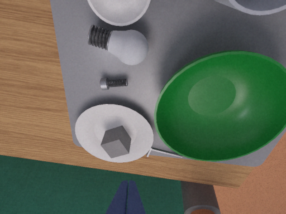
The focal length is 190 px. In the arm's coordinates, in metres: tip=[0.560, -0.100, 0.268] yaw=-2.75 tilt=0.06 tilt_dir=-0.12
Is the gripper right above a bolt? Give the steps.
Bolt: pixel (112, 83)
Where the gripper would land: (143, 74)
Error right in the picture ≈ -0.046 m
Error up in the picture ≈ -0.009 m
Picture right, in the arm's axes = (cos(yaw), sin(yaw)) = (cos(-2.75), sin(-2.75)) = (-0.924, -0.382)
Picture up, in the arm's axes = (-sin(yaw), cos(yaw)) = (0.382, -0.924)
Move = error right * picture right + error up * picture up = -0.046 * (-0.924, -0.382) + (-0.009) * (0.382, -0.924) = (0.039, 0.026) m
Target = tip + move = (0.560, -0.100) + (0.039, 0.026) = (0.599, -0.074) m
Distance to move = sqrt(0.039^2 + 0.026^2) = 0.047 m
Lined up (within 0.02 m)? 0.047 >= 0.02, so no
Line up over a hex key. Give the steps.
Hex key: pixel (163, 151)
Where the gripper would land: (143, 74)
Error right in the picture ≈ 0.040 m
Error up in the picture ≈ -0.163 m
Picture right, in the arm's axes = (cos(yaw), sin(yaw)) = (cos(-2.75), sin(-2.75)) = (-0.924, -0.382)
Picture up, in the arm's axes = (-sin(yaw), cos(yaw)) = (0.382, -0.924)
Move = error right * picture right + error up * picture up = 0.040 * (-0.924, -0.382) + (-0.163) * (0.382, -0.924) = (-0.099, 0.135) m
Target = tip + move = (0.560, -0.100) + (-0.099, 0.135) = (0.461, 0.035) m
Distance to move = sqrt((-0.099)^2 + 0.135^2) = 0.167 m
Lined up already (within 0.02 m)? 0.167 >= 0.02, so no
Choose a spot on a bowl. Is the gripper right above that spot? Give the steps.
Bowl: pixel (222, 106)
Where the gripper would land: (143, 74)
Error right in the picture ≈ 0.128 m
Error up in the picture ≈ -0.049 m
Picture right, in the arm's axes = (cos(yaw), sin(yaw)) = (cos(-2.75), sin(-2.75)) = (-0.924, -0.382)
Picture up, in the arm's axes = (-sin(yaw), cos(yaw)) = (0.382, -0.924)
Move = error right * picture right + error up * picture up = 0.128 * (-0.924, -0.382) + (-0.049) * (0.382, -0.924) = (-0.137, -0.004) m
Target = tip + move = (0.560, -0.100) + (-0.137, -0.004) = (0.423, -0.104) m
Distance to move = sqrt((-0.137)^2 + (-0.004)^2) = 0.137 m
Lined up (within 0.02 m)? 0.137 >= 0.02, so no
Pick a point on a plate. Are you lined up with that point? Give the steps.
Plate: pixel (109, 120)
Where the gripper would land: (143, 74)
Error right in the picture ≈ -0.059 m
Error up in the picture ≈ -0.089 m
Picture right, in the arm's axes = (cos(yaw), sin(yaw)) = (cos(-2.75), sin(-2.75)) = (-0.924, -0.382)
Picture up, in the arm's axes = (-sin(yaw), cos(yaw)) = (0.382, -0.924)
Move = error right * picture right + error up * picture up = -0.059 * (-0.924, -0.382) + (-0.089) * (0.382, -0.924) = (0.021, 0.105) m
Target = tip + move = (0.560, -0.100) + (0.021, 0.105) = (0.581, 0.005) m
Distance to move = sqrt(0.021^2 + 0.105^2) = 0.107 m
Lined up (within 0.02 m)? 0.107 >= 0.02, so no
